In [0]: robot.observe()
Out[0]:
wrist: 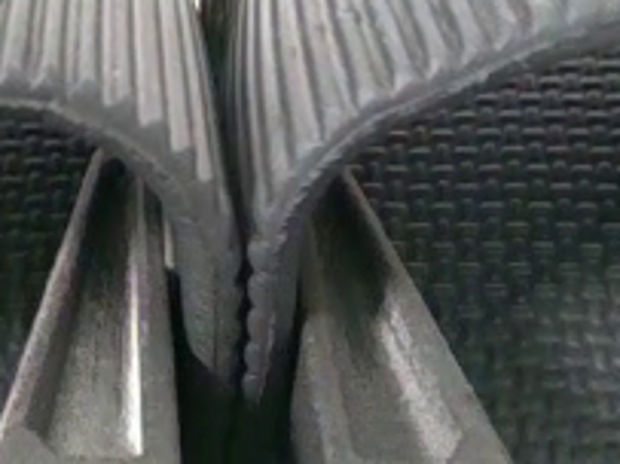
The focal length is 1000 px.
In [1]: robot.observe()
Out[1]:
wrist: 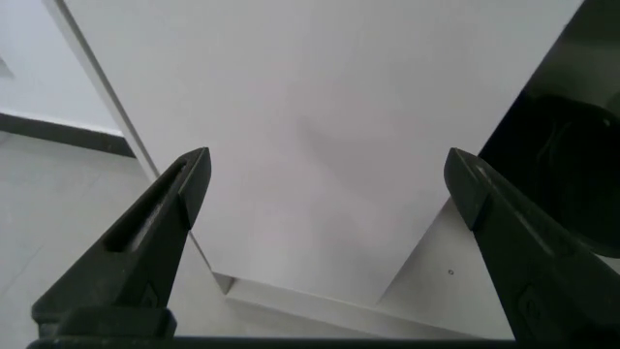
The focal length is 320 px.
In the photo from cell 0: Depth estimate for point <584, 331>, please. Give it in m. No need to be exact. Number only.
0.12
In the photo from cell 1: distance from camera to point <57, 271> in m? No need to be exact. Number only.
0.58
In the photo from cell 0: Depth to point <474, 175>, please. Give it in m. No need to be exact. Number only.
0.13
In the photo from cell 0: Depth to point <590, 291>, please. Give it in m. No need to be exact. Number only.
0.13
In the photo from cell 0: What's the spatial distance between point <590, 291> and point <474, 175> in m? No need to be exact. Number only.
0.02
